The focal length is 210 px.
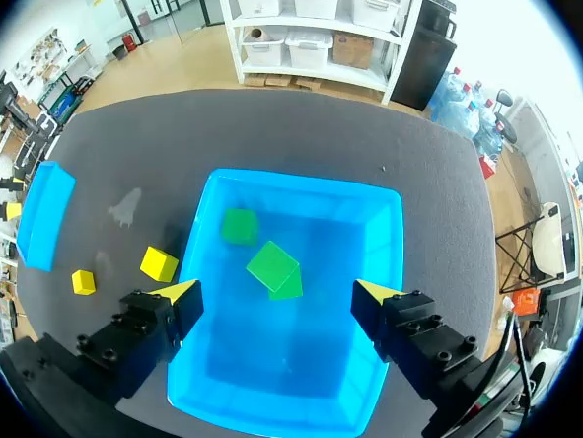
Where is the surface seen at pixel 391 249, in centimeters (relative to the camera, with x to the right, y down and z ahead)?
(8.0, 2.5, 15.4)

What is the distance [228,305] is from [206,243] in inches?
2.87

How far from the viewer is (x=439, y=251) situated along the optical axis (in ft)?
0.700

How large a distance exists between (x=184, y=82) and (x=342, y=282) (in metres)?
2.082

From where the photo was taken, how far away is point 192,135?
0.279 meters

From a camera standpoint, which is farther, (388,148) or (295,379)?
(388,148)

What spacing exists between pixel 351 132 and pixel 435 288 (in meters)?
0.236

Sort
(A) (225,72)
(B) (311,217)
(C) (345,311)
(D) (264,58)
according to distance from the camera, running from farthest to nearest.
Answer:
(A) (225,72) → (D) (264,58) → (B) (311,217) → (C) (345,311)

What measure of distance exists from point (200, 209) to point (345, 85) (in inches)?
61.57

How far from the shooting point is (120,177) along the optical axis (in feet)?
0.859

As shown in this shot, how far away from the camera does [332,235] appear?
218 mm

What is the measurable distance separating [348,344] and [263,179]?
0.594 ft

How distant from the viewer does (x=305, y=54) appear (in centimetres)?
103.1

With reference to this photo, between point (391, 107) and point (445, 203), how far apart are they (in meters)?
1.350

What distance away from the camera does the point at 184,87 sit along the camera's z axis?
1.408 metres

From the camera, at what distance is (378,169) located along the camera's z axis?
0.820 feet

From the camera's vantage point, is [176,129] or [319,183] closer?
[319,183]

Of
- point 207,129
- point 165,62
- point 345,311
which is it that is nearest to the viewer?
point 345,311

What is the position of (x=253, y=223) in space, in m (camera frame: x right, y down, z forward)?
(-0.039, 0.005, 0.208)

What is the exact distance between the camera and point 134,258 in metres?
0.218

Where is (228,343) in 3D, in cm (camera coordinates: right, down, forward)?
(-6.5, 13.2, 18.4)

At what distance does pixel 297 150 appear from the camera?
26.1cm

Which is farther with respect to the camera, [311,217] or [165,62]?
[165,62]
